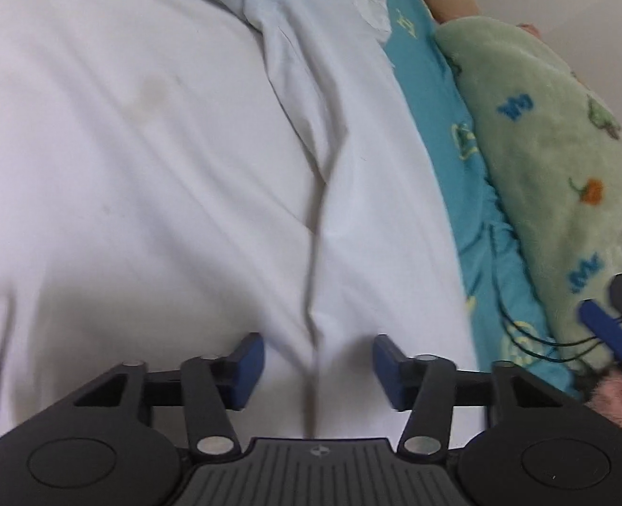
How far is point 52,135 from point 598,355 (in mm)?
659

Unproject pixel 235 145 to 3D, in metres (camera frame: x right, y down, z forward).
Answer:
(-0.043, -0.061, 0.193)

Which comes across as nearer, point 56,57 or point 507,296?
point 56,57

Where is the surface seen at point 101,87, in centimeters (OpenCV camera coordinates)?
(-12.2, -9.5, 16.1)

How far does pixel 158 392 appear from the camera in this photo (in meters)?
0.088

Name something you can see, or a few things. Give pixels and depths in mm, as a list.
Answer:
- green fleece blanket (554, 140): 372 mm
- teal bed sheet (454, 130): 404 mm
- white shirt (151, 154): 165 mm

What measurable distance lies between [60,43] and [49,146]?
0.082 m

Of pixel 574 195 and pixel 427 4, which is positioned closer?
pixel 574 195

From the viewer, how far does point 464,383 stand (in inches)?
3.53

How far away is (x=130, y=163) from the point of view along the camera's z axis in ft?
0.520

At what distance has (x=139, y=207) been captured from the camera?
6.03 inches

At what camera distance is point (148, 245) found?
5.95 inches

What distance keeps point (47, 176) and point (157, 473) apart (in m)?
0.154

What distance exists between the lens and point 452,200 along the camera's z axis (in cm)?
33.4

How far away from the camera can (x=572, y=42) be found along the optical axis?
80.5 centimetres

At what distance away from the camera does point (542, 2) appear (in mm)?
796

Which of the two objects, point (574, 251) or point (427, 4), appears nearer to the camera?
point (574, 251)

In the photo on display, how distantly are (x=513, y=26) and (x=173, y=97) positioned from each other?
1.682 feet
